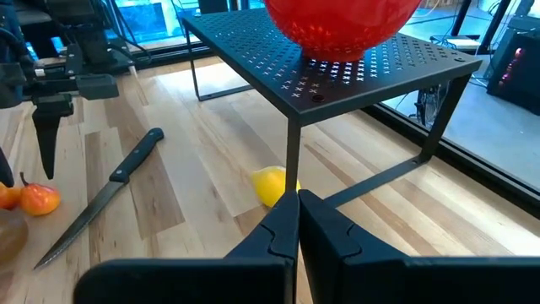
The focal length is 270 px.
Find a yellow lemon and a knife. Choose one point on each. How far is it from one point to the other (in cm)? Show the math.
Yellow lemon: at (267, 177), depth ≈ 28.6 cm
Knife: at (119, 178), depth ≈ 31.7 cm
Offset in the image plane ≈ 17.3 cm
Depth offset = 31.7 - 28.6 = 3.1 cm
Distance = √(offset in the image plane² + depth offset²) = √(17.3² + 3.1²) = 17.6 cm
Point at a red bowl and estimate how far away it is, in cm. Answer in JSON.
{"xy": [336, 28], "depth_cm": 21.1}
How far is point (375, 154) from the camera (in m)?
0.370
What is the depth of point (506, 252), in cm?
25.5
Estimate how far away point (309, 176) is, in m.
0.336
